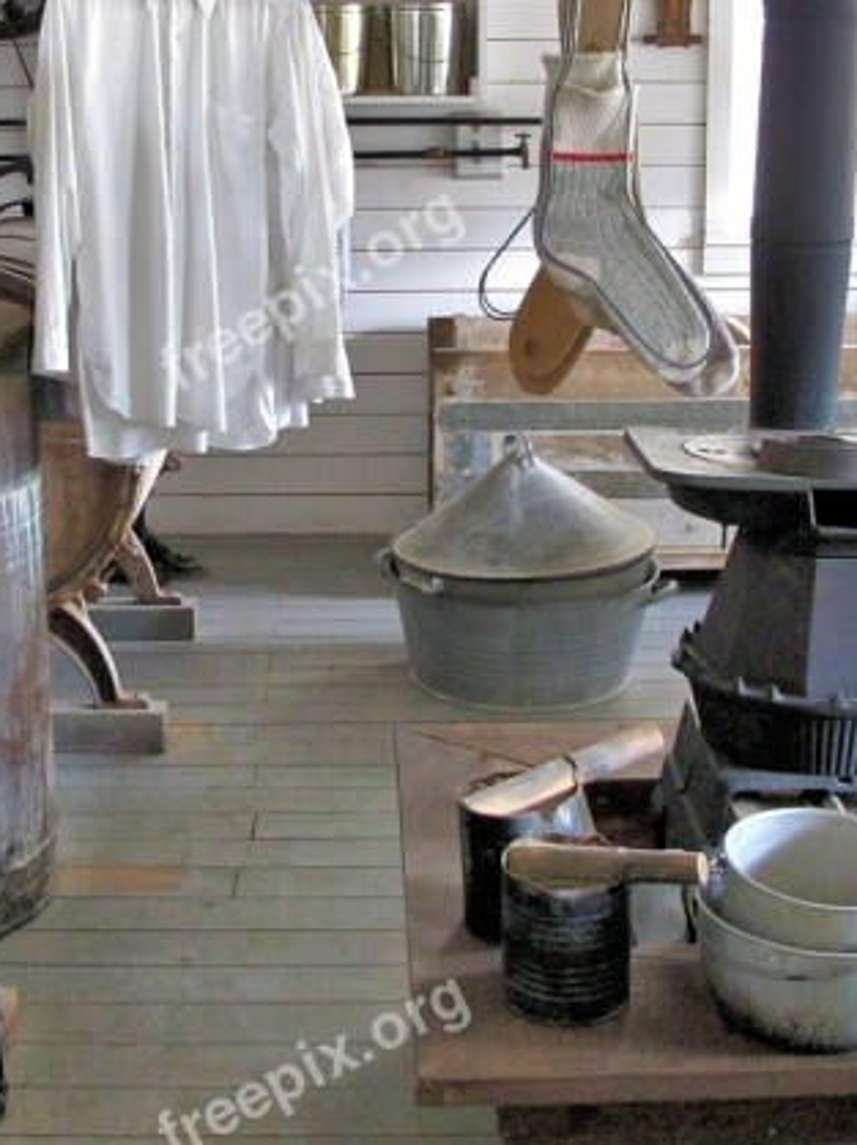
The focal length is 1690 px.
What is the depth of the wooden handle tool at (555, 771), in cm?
236.3
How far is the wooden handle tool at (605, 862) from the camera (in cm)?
201.2
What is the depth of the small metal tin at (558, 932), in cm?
199.4
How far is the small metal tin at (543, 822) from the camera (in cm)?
220.5
